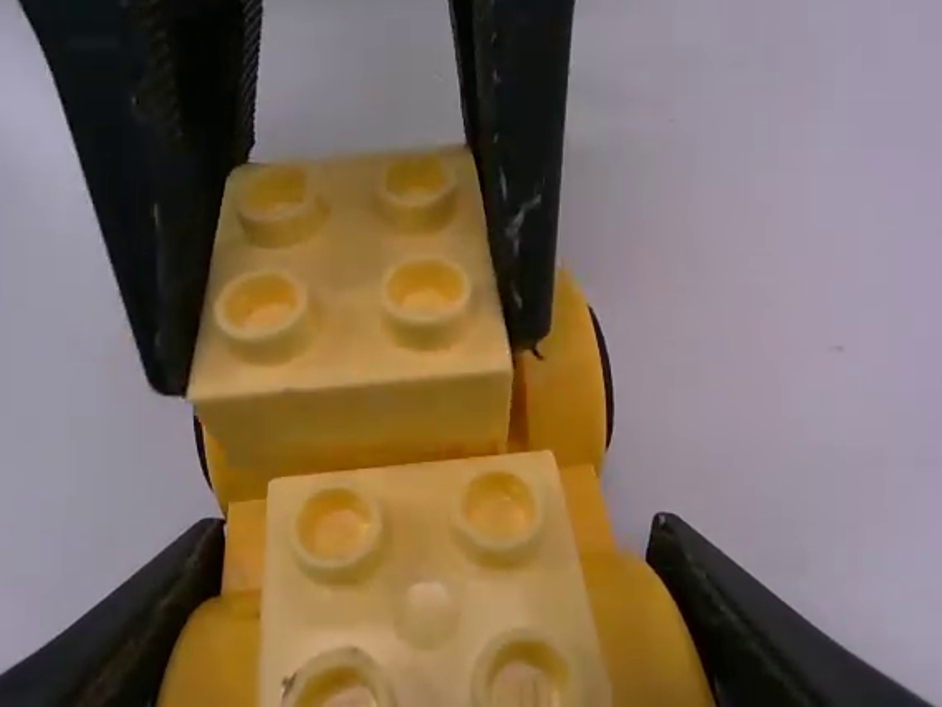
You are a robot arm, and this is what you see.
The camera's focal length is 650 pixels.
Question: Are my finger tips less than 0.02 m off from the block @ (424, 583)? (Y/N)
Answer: N

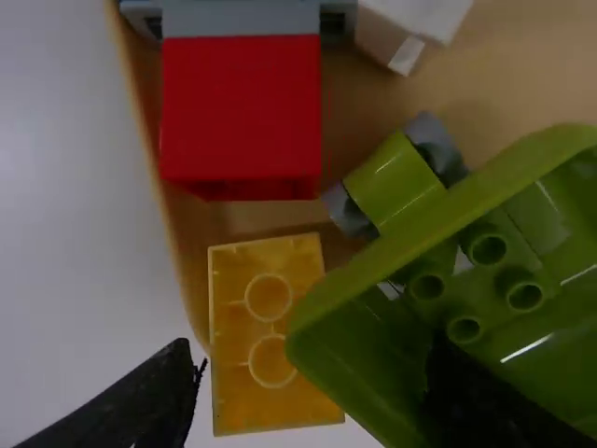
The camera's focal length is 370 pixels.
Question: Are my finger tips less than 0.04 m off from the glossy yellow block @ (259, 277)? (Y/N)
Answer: Y

